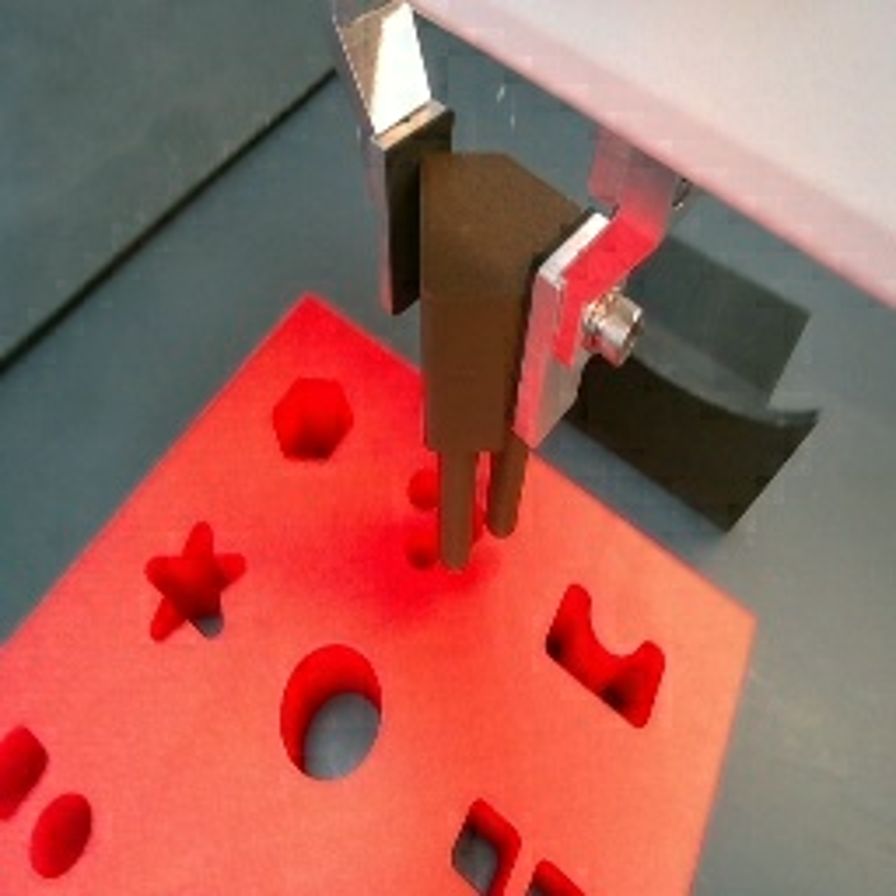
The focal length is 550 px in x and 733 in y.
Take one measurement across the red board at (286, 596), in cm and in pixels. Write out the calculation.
Actual size: about 25.8 cm
Edge pixels: (47, 596), (722, 596)
Size in pixels = 722 - 47 = 675 px
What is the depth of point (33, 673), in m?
0.190
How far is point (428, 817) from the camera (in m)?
0.178
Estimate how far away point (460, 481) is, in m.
0.158
